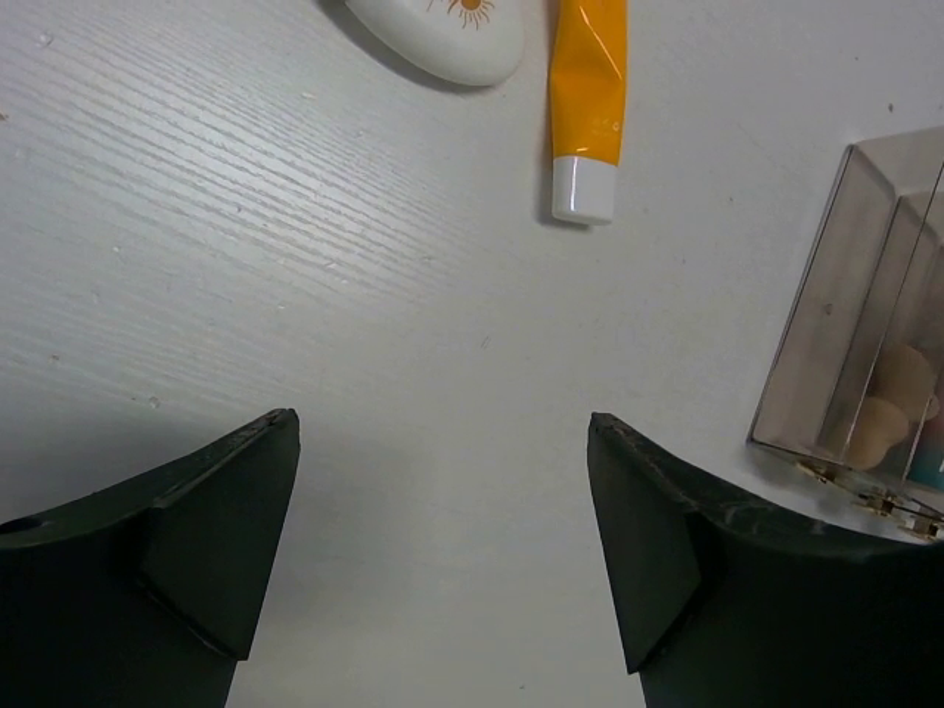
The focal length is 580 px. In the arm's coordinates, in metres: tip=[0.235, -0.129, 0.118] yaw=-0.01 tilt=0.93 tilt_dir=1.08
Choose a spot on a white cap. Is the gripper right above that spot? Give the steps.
White cap: pixel (584, 183)
Spot straight below the gripper: (316, 380)
Offset right in the picture ≈ 0.121 m
Offset up in the picture ≈ 0.087 m
Picture right, in the arm's axes = (cos(yaw), sin(yaw)) = (cos(-0.01), sin(-0.01)) = (1.000, -0.010)
Picture up, in the arm's axes = (-sin(yaw), cos(yaw)) = (0.010, 1.000)
Move = offset right × picture right + offset up × picture up = 0.121 × (1.000, -0.010) + 0.087 × (0.010, 1.000) = (0.122, 0.086) m
Goal = tip + move = (0.235, -0.129) + (0.122, 0.086) = (0.357, -0.043) m
Length of the move = √(0.122² + 0.086²) = 0.149 m
Lined up (within 0.02 m)? 0.149 ≥ 0.02, so no
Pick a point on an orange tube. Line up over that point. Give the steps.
Orange tube: pixel (587, 65)
Spot straight below the gripper: (316, 380)
Offset right in the picture ≈ 0.124 m
Offset up in the picture ≈ 0.142 m
Picture right, in the arm's axes = (cos(yaw), sin(yaw)) = (cos(-0.01), sin(-0.01)) = (1.000, -0.010)
Picture up, in the arm's axes = (-sin(yaw), cos(yaw)) = (0.010, 1.000)
Move = offset right × picture right + offset up × picture up = 0.124 × (1.000, -0.010) + 0.142 × (0.010, 1.000) = (0.125, 0.141) m
Goal = tip + move = (0.235, -0.129) + (0.125, 0.141) = (0.360, 0.012) m
Length of the move = √(0.125² + 0.141²) = 0.188 m
Already lined up (within 0.02 m)? 0.188 ≥ 0.02, so no
